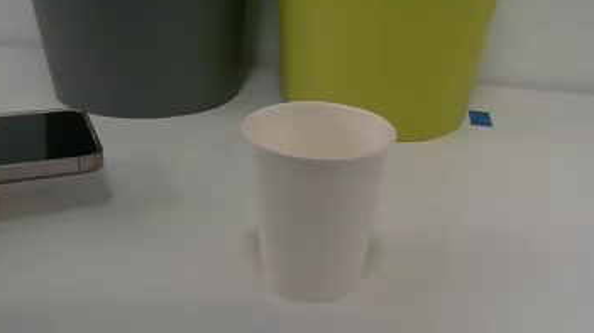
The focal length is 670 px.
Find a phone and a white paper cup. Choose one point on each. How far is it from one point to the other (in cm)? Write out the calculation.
Phone: at (12, 147), depth: about 37.2 cm
White paper cup: at (317, 181), depth: about 28.6 cm
Difference across the image: about 17.9 cm
Depth difference = 37.2 - 28.6 = 8.6 cm
Distance = sqrt(difference across the image^2 + depth difference^2) = sqrt(17.9^2 + 8.6^2) = 19.9 cm
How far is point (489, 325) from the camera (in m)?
0.327
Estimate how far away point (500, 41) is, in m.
0.654
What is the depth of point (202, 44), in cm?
52.1
